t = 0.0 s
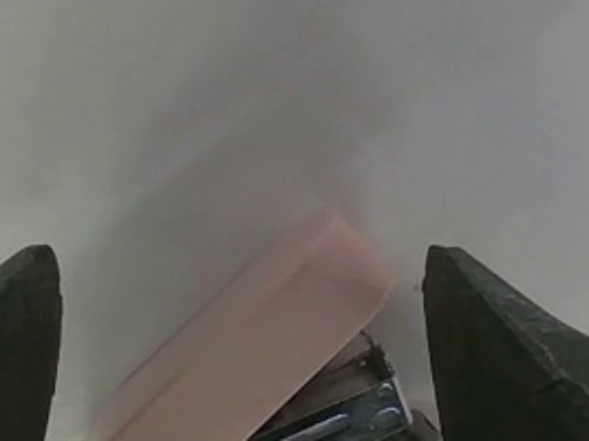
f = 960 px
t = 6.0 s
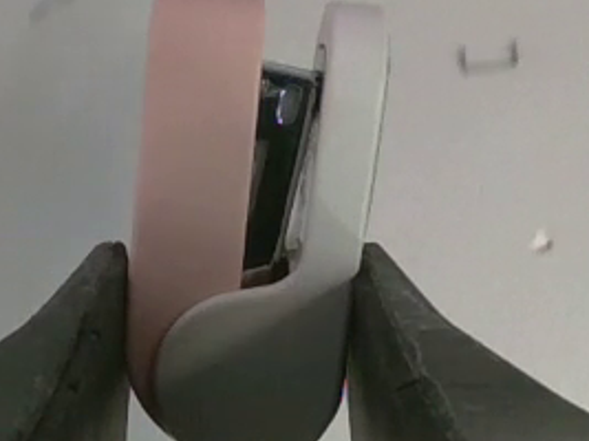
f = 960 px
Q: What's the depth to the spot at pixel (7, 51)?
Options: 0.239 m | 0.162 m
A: 0.239 m
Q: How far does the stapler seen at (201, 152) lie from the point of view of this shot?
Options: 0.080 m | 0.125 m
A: 0.125 m
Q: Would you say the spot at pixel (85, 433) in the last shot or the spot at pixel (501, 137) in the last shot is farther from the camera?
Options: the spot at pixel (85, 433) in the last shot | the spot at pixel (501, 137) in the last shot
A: the spot at pixel (501, 137) in the last shot
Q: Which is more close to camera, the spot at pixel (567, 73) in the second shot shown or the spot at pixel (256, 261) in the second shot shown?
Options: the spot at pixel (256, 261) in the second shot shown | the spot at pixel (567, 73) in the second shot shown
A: the spot at pixel (256, 261) in the second shot shown
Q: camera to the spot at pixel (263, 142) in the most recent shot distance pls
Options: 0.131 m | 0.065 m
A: 0.131 m
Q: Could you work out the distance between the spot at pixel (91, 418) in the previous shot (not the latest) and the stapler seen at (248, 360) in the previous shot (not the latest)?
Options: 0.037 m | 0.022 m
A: 0.037 m
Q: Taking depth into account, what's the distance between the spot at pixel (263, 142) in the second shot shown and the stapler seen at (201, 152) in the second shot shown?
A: 0.010 m.
